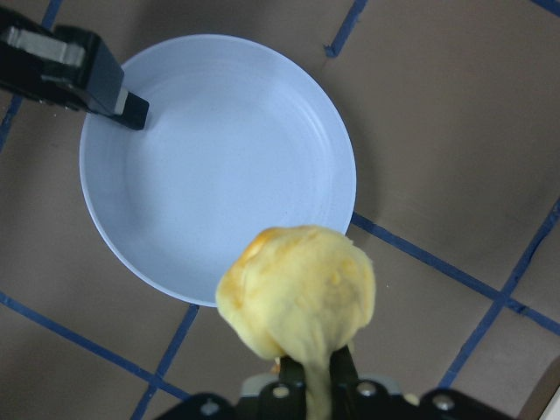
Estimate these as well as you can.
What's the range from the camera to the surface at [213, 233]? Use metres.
0.378
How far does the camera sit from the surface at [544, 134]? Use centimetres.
35.6
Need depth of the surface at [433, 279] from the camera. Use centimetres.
37.8
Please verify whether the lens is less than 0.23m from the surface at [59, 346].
no
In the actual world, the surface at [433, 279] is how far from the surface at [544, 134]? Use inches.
6.3
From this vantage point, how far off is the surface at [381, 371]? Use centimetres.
39.2
